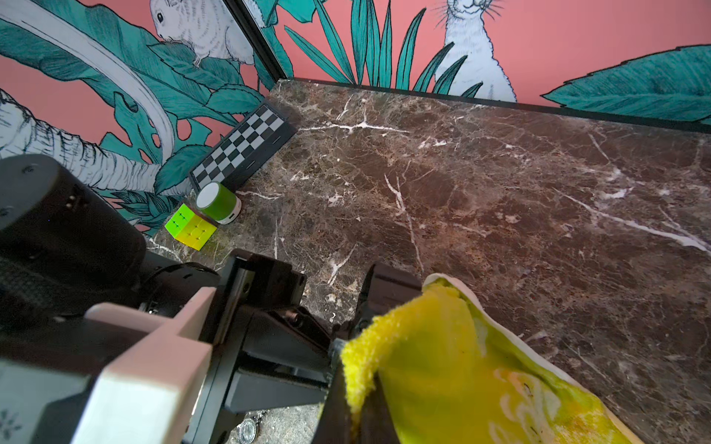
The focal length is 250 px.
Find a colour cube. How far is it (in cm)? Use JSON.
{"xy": [190, 226], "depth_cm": 47.1}
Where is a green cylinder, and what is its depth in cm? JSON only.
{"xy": [217, 202], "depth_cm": 46.5}
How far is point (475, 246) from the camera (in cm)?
31.5
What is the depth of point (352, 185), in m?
0.431
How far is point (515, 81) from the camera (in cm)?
38.6
